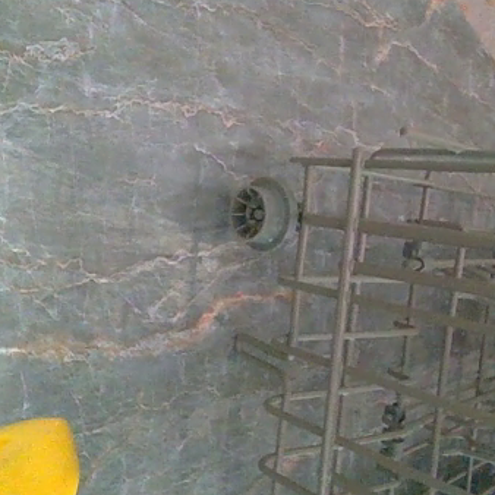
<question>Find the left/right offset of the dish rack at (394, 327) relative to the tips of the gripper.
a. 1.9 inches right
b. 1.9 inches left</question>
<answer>a. 1.9 inches right</answer>
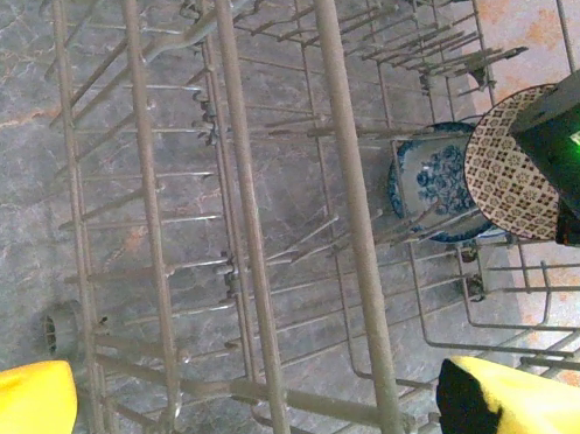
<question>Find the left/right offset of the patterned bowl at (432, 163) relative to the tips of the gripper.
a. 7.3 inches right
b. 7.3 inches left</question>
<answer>a. 7.3 inches right</answer>
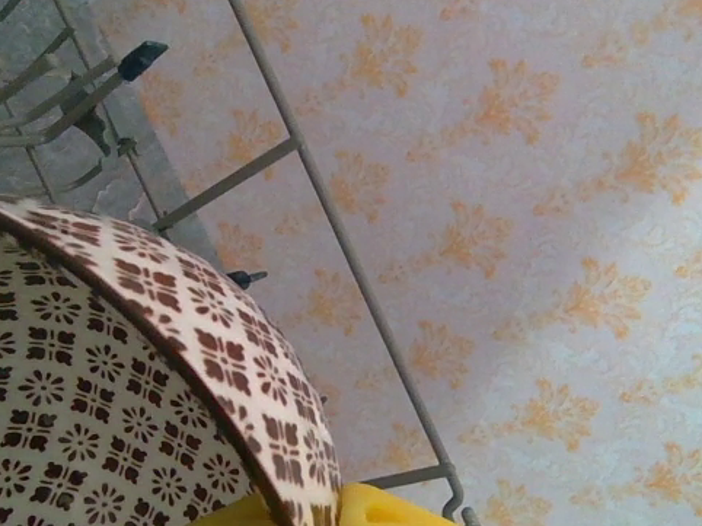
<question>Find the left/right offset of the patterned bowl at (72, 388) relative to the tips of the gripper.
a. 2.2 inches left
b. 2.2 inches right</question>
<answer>a. 2.2 inches left</answer>
